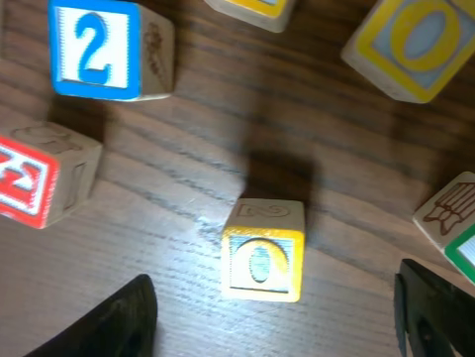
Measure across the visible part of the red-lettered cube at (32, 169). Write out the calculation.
Real span ≈ 4.3 cm
Opposite edges: (15, 219), (50, 122)
Span in the image = √((50 - 15)² + (219 - 122)²) = 103 px
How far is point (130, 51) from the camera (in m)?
0.101
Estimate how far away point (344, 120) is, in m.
0.131
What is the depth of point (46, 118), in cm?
14.1
